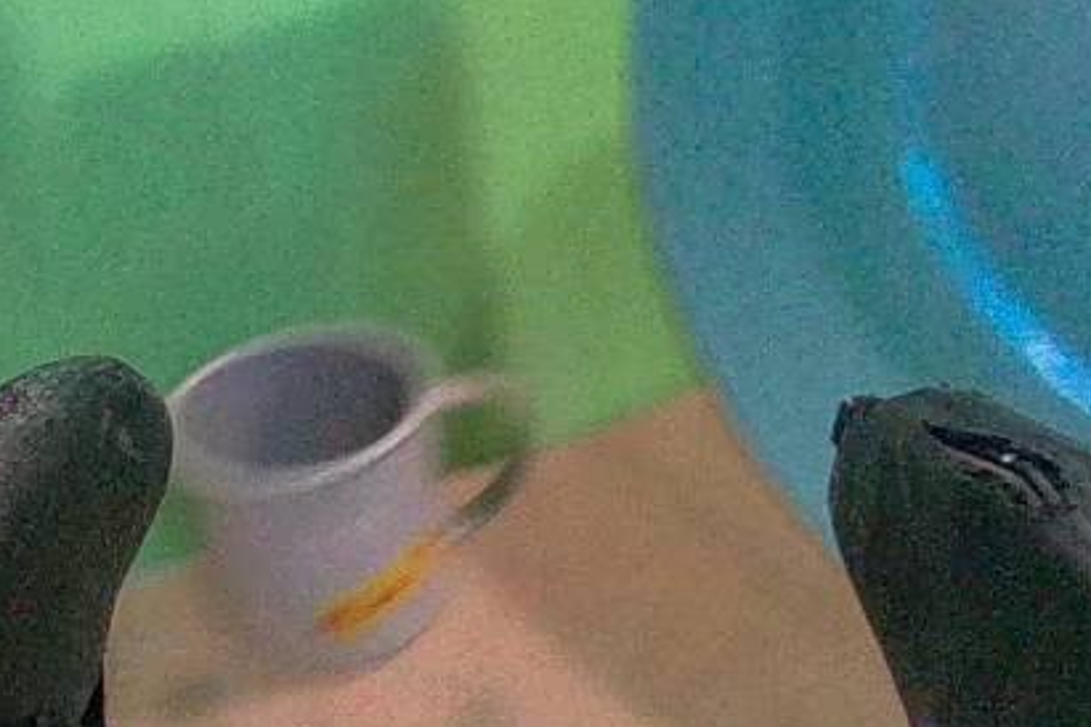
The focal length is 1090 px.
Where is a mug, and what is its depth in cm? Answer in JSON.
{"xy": [301, 531], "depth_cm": 32.3}
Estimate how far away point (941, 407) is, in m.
0.09
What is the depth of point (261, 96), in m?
0.35
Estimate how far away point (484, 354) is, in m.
0.42
